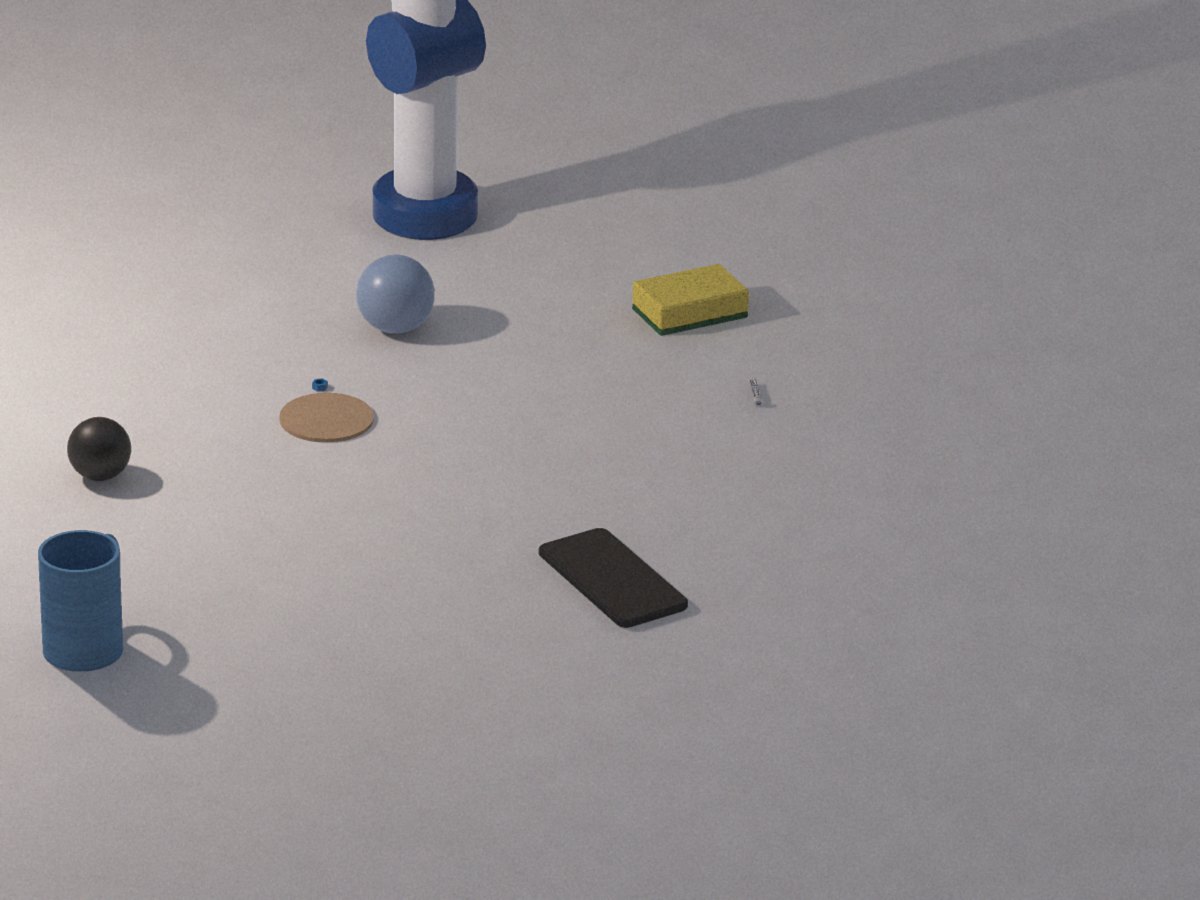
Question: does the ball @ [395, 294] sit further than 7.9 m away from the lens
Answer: no

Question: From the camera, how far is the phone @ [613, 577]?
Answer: 3.61 m

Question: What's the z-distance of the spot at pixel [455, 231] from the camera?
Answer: 4.17 m

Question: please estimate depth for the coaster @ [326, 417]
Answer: 3.85 m

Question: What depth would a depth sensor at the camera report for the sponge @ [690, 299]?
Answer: 4.01 m

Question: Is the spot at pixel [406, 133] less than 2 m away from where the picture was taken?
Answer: no

